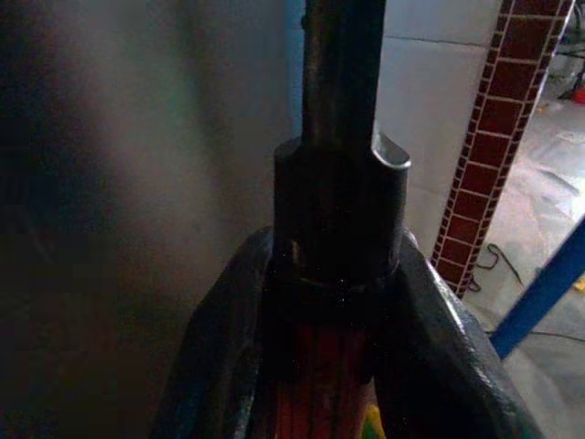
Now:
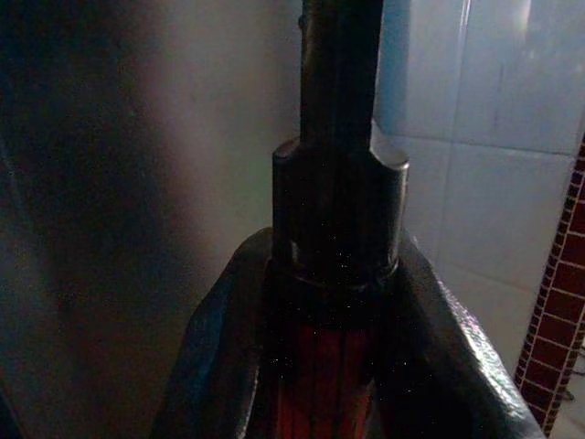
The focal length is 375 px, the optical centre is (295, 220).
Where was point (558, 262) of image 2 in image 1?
[467, 162]
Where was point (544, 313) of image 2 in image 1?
[453, 214]
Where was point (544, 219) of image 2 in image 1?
[455, 119]
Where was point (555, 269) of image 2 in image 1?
[464, 170]
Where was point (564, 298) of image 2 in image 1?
[471, 197]
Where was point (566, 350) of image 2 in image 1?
[470, 247]
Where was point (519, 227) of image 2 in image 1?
[432, 129]
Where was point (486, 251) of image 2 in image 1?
hidden
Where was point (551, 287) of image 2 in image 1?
[460, 188]
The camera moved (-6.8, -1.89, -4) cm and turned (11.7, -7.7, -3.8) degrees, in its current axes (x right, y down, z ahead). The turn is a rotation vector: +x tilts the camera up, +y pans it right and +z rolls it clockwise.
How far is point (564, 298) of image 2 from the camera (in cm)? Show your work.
In image 1: (471, 197)
Lens distortion: small
Without the rotation = (471, 197) rotated by (-11.7, 7.7, 3.8) degrees = (538, 290)
Disparity in x = 538 - 564 = -26 px
Pixels from centre = 538 - 295 = 243 px
Depth = (focal length * move right - pixels from centre * move ahead) / disparity = (375 * (-6.8) - 243 * (-4)) / (-26) = (-2550 - (-972)) / (-26) = -1578 / (-26) = 60.7 cm
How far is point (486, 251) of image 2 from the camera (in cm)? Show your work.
In image 1: hidden, so can't triangulate
Depth ≈ 66.5 cm
